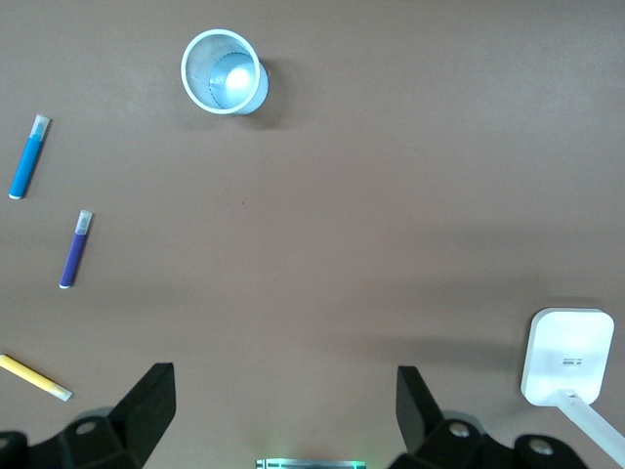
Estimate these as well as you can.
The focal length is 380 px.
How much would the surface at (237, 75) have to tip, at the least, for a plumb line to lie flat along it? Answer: 88 deg
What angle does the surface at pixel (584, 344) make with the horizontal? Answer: 1 deg
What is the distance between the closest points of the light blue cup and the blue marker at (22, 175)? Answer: 23.6 centimeters
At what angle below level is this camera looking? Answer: 76 deg
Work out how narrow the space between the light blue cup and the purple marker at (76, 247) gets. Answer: 25.4 centimeters
